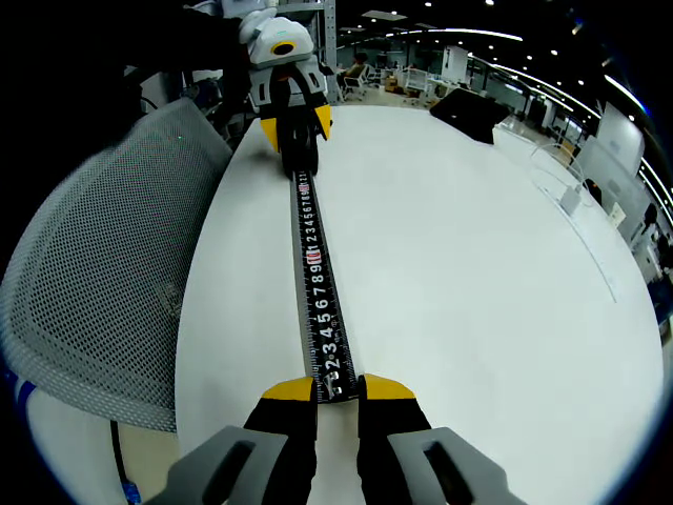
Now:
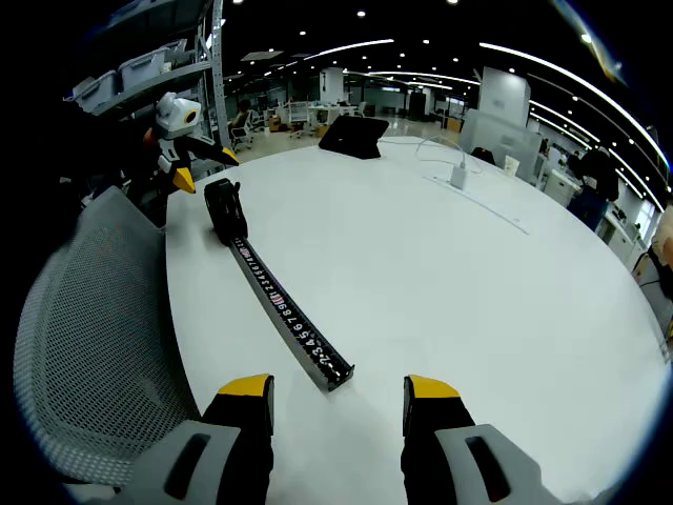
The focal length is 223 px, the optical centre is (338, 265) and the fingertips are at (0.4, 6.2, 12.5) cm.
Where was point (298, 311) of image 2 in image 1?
[331, 283]
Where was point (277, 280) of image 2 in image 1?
[324, 232]
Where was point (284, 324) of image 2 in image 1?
[305, 295]
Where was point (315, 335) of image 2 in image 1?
[338, 325]
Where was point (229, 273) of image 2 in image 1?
[280, 212]
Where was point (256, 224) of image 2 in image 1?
[331, 166]
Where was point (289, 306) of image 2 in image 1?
[324, 271]
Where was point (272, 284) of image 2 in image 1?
[318, 235]
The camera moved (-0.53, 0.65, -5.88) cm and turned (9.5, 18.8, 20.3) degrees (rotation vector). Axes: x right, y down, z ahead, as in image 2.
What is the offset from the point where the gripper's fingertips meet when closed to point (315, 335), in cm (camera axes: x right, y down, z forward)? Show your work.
Same point in image 1: (338, 325)
Lens distortion: small
Without the rotation = (338, 325) rotated by (-9.5, -18.8, -20.3) degrees = (292, 379)
Parallax in y = 379 − 335 = 44 px
Pixels from centre = 379 − 265 = 114 px
Depth = (focal length × move down − pixels from centre × move ahead) / parallax = (223 × 0.65 − 114 × (-5.88)) / 44 = (144.95 − (-670.32)) / 44 = 815.27 / 44 = 18.5 cm
Right of the camera = (x − centre x) × depth / focal length = (315 − 338) × 18.5 / 223 = -1.9 cm
Down from the camera = (y − centre y) × depth / focal length = (335 − 265) × 18.5 / 223 = 5.8 cm
Offset = (right, down, depth) − fingertips = (-1.9, 5.8, 18.5) − (0.4, 6.2, 12.5) = (-2.3, -0.4, 6.0) cm
Would closing now pinch that exact spot? no
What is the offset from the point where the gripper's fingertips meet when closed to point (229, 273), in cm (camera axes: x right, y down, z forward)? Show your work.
Same point in image 1: (280, 212)
Lens distortion: too large to triangulate
Depth by eye ≈ 24.5 cm
Right of the camera ≈ -13.0 cm
Down from the camera ≈ 0.8 cm
Offset = (right, down, depth) − fingertips = (-13.0, 0.8, 24.5) − (0.4, 6.2, 12.5) = (-13.4, -5.4, 12.0) cm
Would closing now pinch that exact spot? no
